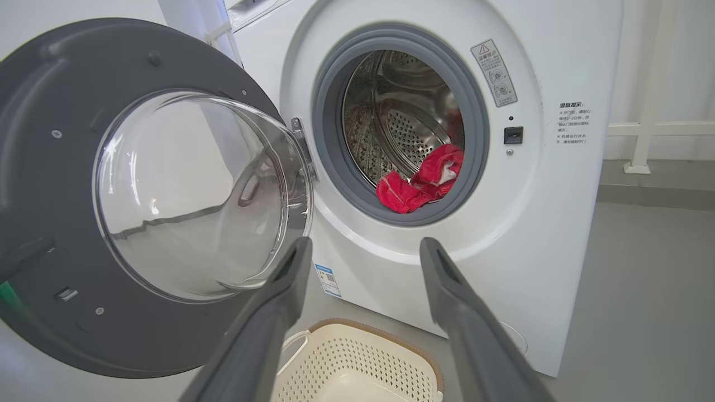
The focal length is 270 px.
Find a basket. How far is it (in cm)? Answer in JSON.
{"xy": [353, 363], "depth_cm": 54.2}
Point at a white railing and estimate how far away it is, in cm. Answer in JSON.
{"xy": [649, 127], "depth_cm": 78.2}
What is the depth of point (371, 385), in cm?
52.7
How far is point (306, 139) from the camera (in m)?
0.557
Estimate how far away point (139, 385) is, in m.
0.636
